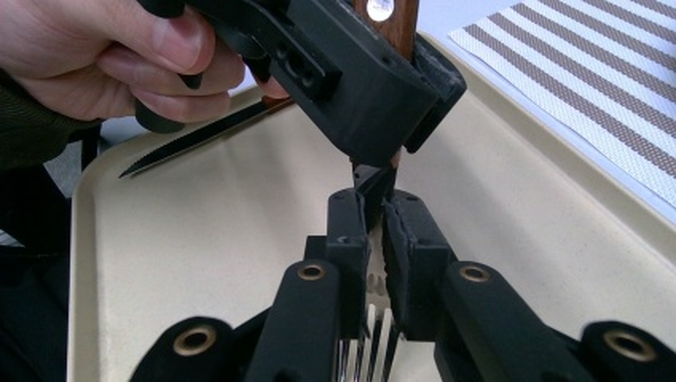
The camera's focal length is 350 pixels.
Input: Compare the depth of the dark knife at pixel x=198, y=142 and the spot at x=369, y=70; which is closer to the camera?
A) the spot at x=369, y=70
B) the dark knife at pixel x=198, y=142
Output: A
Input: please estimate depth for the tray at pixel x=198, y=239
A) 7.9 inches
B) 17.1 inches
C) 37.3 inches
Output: A
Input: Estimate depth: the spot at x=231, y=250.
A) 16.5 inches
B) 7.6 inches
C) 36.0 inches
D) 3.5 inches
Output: B
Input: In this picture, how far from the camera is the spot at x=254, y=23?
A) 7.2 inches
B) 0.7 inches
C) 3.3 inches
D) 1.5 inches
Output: C
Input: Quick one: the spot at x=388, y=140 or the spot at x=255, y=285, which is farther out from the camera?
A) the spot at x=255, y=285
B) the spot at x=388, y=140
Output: A
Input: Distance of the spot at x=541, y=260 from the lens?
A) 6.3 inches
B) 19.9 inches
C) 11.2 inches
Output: A
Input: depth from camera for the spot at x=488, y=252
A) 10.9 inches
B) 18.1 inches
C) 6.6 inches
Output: C
